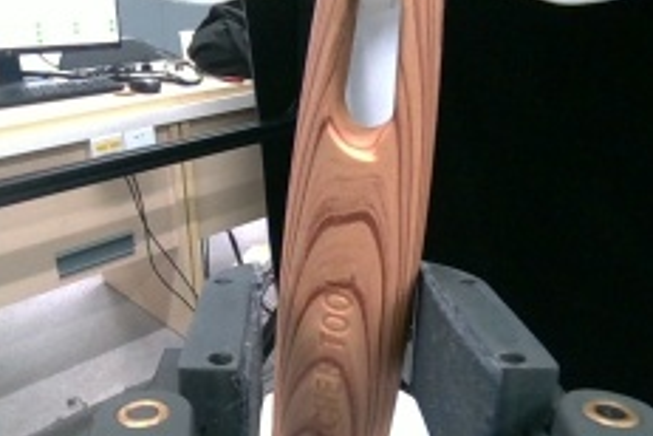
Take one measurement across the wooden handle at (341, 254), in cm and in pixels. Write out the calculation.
Real span ≈ 2.2 cm
Endpoints: (284, 248), (419, 263)
Apparent span = √((419 - 284)² + (263 - 248)²) = 136 px
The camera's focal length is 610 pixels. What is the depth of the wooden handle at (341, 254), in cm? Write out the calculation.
Depth = focal length · real span / apparent span = 610 · 2.2 / 136 = 9.9 cm
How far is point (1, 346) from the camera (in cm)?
179.3
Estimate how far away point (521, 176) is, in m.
1.18
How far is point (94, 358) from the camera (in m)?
1.74
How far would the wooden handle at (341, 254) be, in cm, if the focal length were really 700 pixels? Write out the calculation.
Depth = focal length · real span / apparent span = 700 · 2.2 / 136 = 11.3 cm
